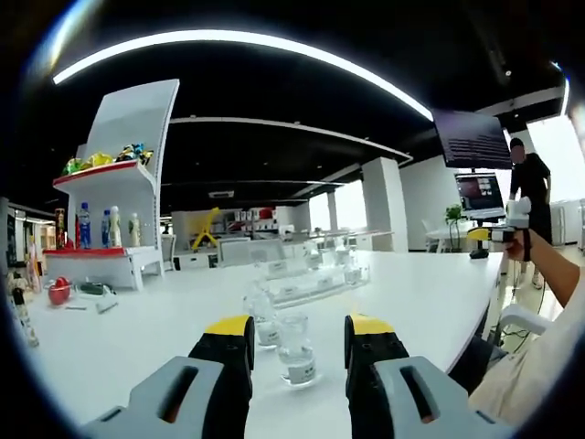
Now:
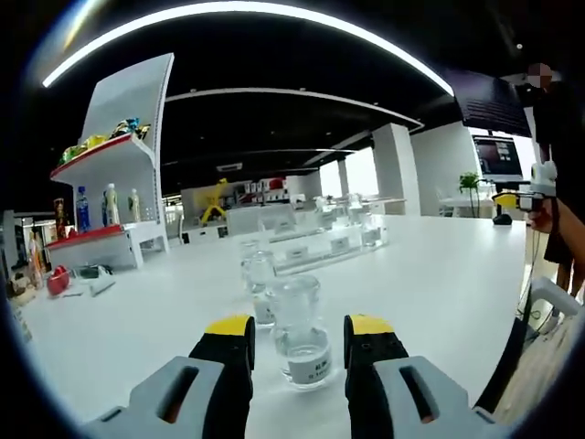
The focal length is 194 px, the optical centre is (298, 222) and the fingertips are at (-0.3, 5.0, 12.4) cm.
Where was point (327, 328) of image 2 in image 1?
[312, 347]
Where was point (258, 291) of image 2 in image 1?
[260, 321]
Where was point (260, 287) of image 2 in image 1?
[262, 319]
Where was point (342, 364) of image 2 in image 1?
[332, 368]
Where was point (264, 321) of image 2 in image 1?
[266, 343]
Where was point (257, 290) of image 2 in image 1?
[260, 321]
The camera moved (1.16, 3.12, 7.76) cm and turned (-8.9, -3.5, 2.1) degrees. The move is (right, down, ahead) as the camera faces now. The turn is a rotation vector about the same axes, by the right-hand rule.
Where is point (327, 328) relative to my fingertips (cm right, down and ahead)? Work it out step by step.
In image 1: (312, 347)
Lens distortion: too large to triangulate
Depth ≈ 19.9 cm
Right of the camera ≈ 3.4 cm
Down from the camera ≈ 12.3 cm
From the fingertips = (right, down, depth) − fingertips = (3.4, 12.3, 19.9) − (-0.3, 5.0, 12.4) = (3.7, 7.3, 7.5) cm
Between the fingers? no
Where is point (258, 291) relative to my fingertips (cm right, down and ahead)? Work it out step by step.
In image 1: (260, 321)
Lens distortion: too large to triangulate
Depth ≈ 21.8 cm
Right of the camera ≈ -4.8 cm
Down from the camera ≈ 8.2 cm
From the fingertips = (right, down, depth) − fingertips = (-4.8, 8.2, 21.8) − (-0.3, 5.0, 12.4) = (-4.5, 3.2, 9.4) cm
Between the fingers? no
